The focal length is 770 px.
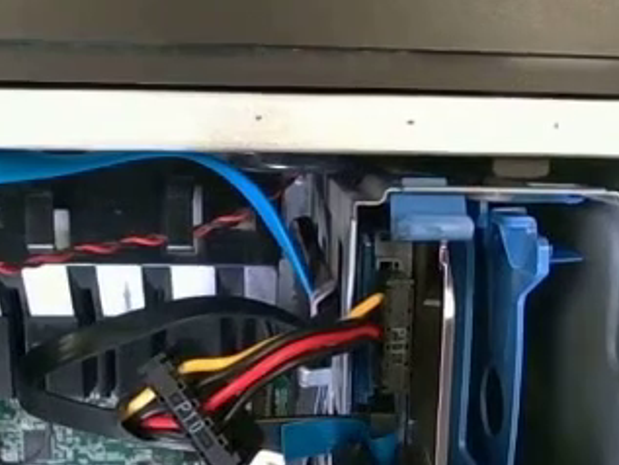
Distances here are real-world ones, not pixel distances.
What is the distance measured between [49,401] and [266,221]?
84 mm

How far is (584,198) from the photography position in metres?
0.197

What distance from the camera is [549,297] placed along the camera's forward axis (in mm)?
222

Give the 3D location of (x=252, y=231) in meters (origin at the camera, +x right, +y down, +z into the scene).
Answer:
(-0.016, 0.000, 0.214)

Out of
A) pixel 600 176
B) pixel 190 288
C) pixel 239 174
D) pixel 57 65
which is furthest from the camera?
pixel 190 288

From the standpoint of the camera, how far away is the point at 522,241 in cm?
18.0

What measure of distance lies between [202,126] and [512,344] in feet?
0.331

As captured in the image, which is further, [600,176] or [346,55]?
[600,176]

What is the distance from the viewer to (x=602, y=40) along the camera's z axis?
143mm

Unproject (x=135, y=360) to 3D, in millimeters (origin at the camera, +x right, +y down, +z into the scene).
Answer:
(-51, 38, 225)

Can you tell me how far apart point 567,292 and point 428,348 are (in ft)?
0.204

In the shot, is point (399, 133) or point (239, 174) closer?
point (399, 133)

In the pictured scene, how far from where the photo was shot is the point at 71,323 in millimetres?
224

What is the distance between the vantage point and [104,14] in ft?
0.451

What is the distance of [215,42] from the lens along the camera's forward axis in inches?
5.47

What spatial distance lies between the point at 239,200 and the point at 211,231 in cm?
1.2

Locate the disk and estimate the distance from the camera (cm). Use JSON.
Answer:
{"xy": [426, 424], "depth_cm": 17.5}

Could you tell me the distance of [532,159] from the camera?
152mm
